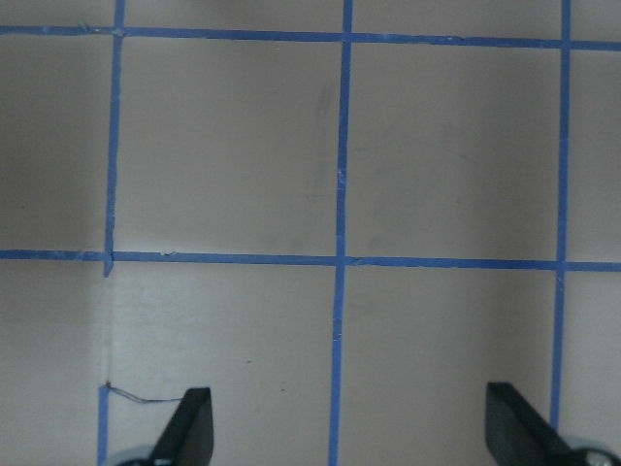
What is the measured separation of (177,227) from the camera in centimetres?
48.0

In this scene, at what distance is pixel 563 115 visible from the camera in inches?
19.12

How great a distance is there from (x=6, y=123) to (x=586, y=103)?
0.62 m

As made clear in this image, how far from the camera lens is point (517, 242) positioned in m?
0.49

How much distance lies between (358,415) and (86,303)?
0.31 metres

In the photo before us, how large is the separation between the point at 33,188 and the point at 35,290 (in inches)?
4.26

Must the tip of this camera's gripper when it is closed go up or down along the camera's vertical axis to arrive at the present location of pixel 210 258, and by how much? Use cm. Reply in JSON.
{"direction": "up", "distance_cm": 3.0}

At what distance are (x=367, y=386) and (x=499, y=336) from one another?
6.00 inches

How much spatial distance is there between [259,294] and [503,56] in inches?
14.38

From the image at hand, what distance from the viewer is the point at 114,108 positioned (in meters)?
0.48

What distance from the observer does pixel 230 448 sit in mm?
483

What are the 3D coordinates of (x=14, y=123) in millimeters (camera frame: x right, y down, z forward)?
(-317, -116, 477)

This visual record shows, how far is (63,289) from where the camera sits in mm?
479

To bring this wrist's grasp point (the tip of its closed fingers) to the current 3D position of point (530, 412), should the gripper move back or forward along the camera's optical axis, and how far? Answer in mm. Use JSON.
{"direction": "back", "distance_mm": 37}

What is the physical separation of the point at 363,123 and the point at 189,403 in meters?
0.40

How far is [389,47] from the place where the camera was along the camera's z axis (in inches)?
18.99

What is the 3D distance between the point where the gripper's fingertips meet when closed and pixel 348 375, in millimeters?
339

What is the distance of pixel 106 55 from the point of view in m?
0.48

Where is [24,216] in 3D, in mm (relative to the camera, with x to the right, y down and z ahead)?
(-306, -17, 478)

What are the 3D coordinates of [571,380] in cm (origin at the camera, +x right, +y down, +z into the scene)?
(28.2, 16.0, 48.8)

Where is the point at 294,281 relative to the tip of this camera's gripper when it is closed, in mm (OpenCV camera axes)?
(-31, -6, 322)

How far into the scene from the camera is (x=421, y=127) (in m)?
0.48
